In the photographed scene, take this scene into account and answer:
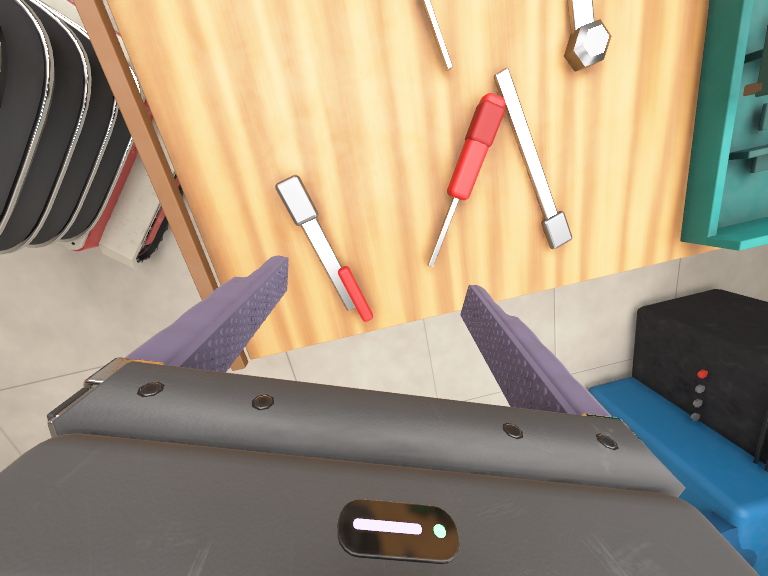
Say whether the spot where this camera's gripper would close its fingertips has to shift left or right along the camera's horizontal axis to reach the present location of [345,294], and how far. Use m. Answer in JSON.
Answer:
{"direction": "left", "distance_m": 0.052}

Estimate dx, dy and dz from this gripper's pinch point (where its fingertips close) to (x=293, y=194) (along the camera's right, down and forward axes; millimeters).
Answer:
(-112, -120, 182)

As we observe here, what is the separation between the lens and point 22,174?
56.8cm

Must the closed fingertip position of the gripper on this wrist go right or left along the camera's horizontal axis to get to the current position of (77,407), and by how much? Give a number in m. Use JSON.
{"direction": "left", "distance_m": 0.056}

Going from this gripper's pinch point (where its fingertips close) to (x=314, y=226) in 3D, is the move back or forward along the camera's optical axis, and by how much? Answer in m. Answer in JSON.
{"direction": "forward", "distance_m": 0.201}

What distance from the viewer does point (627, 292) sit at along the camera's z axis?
1.40m

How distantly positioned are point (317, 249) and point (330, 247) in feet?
0.06

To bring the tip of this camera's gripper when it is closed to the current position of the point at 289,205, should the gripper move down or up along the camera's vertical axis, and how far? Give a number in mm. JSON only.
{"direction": "up", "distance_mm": 106}

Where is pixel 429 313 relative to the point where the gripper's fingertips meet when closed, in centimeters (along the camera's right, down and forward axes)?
(7.6, 4.1, 27.2)

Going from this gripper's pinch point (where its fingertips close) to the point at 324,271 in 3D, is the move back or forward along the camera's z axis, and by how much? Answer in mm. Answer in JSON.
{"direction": "forward", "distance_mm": 232}

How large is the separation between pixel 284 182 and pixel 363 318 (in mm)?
213

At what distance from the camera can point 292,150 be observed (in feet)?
1.27

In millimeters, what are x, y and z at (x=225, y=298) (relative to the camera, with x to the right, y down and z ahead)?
(-69, 5, 132)

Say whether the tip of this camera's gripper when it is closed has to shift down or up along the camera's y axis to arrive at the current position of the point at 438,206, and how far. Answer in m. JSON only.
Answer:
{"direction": "up", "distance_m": 0.115}

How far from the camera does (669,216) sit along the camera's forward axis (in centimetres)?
47.7

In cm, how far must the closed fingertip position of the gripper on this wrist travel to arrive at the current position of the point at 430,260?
24.3

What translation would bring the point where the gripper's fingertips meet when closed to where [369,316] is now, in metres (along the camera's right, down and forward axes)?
(-0.017, 0.043, 0.240)

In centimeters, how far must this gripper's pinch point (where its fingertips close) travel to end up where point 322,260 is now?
23.5

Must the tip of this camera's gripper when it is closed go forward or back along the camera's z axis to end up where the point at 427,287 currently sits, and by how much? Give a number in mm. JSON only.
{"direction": "forward", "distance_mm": 258}

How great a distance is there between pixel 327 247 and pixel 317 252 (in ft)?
0.05
